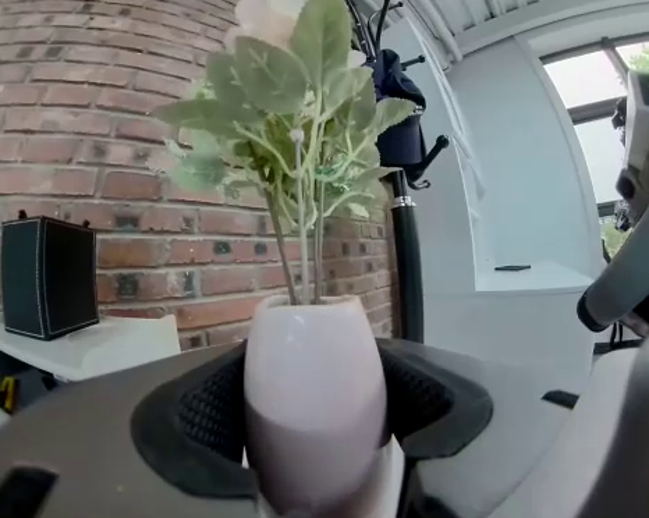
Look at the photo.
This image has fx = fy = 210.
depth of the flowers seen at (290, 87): 7 cm
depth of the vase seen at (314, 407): 6 cm
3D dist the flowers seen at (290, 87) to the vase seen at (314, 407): 12 cm
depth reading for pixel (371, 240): 74 cm
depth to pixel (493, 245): 129 cm
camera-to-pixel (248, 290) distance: 42 cm
